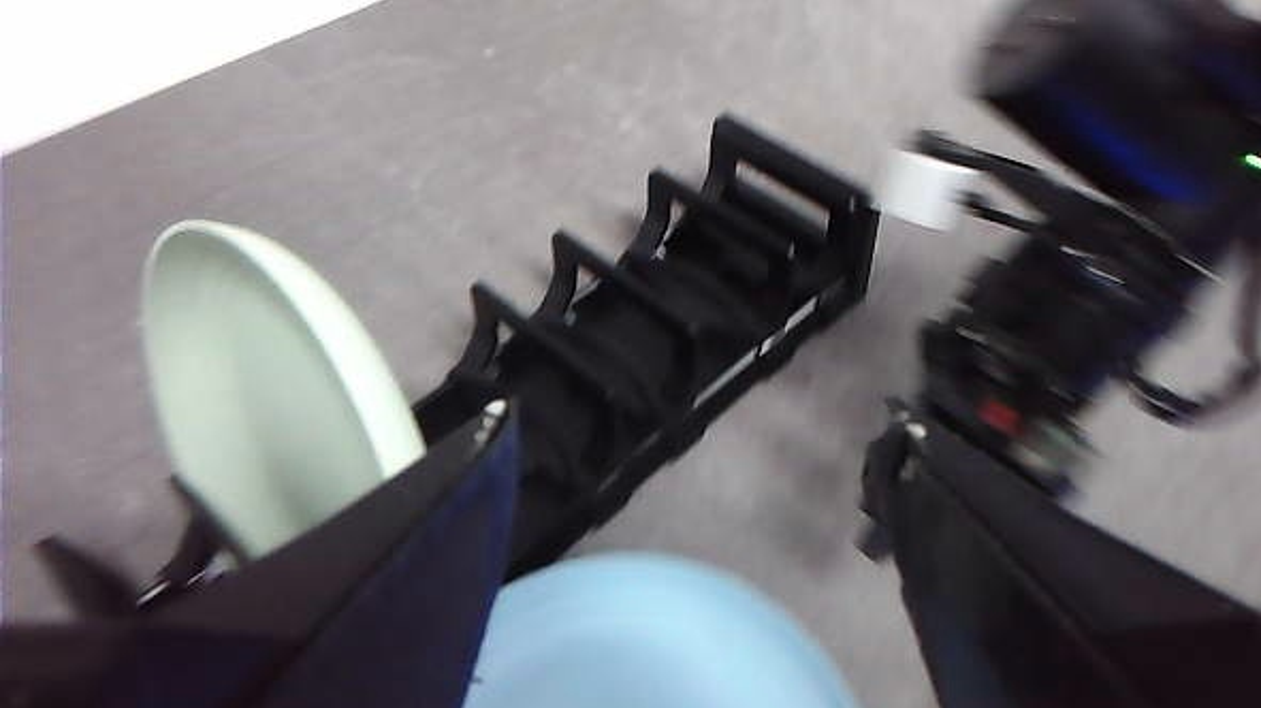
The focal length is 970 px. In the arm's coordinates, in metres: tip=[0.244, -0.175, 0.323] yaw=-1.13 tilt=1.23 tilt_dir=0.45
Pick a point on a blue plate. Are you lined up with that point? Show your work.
Blue plate: at (619, 651)
Spot straight below the gripper: below the picture
Error right in the picture ≈ -0.045 m
Error up in the picture ≈ 0.127 m
Picture right, in the arm's axes = (cos(yaw), sin(yaw)) = (cos(-1.13), sin(-1.13)) = (0.427, -0.904)
Picture up, in the arm's axes = (-sin(yaw), cos(yaw)) = (0.904, 0.427)
Move = error right × picture right + error up × picture up = -0.045 × (0.427, -0.904) + 0.127 × (0.904, 0.427) = (0.096, 0.095) m
Target = tip + move = (0.244, -0.175) + (0.096, 0.095) = (0.340, -0.080) m
Distance to move = √(0.096² + 0.095²) = 0.135 m
Lined up (within 0.02 m)? 0.135 ≥ 0.02, so no
